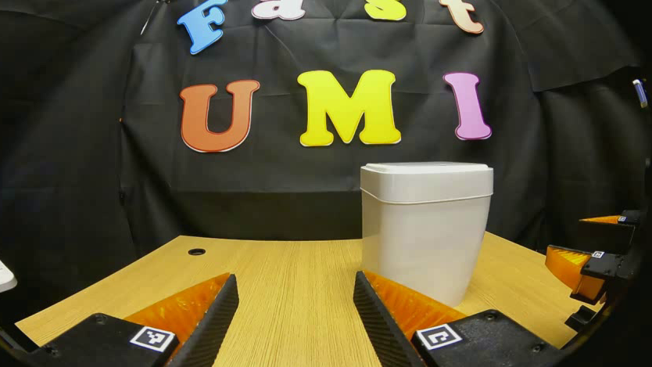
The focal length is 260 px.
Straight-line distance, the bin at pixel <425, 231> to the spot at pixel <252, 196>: 58.6 centimetres.
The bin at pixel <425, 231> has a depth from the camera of 32.0 centimetres.
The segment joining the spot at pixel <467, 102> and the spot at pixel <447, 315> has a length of 91.8 centimetres.
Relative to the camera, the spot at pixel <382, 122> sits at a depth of 79.7 centimetres.
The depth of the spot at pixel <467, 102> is 77.1 centimetres.
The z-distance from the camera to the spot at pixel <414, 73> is 79.0 centimetres.
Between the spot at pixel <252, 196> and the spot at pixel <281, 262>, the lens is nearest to the spot at pixel <281, 262>.
